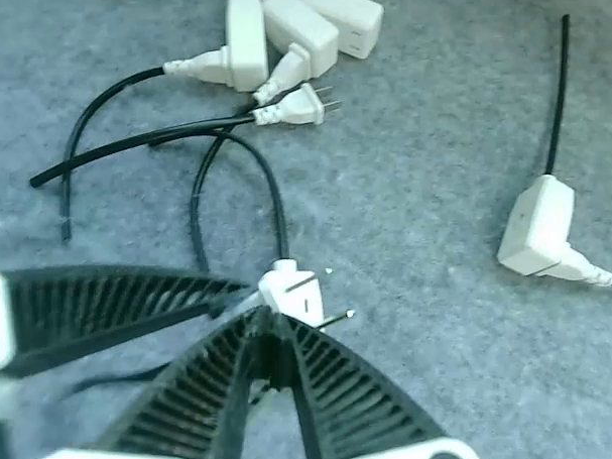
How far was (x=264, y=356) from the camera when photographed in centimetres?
11.7

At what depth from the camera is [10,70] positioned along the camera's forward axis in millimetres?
233

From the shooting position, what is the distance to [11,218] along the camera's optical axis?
21.5 cm

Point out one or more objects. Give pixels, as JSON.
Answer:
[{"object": "cord", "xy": [281, 222]}]

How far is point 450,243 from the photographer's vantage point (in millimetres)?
230

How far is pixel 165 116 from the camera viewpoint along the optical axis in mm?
234

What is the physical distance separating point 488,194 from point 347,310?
98 mm

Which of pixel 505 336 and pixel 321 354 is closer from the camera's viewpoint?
pixel 321 354

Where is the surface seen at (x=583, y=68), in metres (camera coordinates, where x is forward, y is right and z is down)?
(0.263, 0.162, -0.094)

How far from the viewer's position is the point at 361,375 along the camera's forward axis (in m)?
0.099

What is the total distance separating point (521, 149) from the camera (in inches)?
9.71

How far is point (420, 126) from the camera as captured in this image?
0.804 ft

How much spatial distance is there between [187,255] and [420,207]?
0.119 m

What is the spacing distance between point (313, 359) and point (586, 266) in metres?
0.169

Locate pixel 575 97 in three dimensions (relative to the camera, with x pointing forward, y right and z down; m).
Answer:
(0.258, 0.154, -0.075)

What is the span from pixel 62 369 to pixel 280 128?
0.152m

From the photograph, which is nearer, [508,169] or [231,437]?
[231,437]

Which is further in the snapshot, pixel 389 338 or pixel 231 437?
pixel 389 338
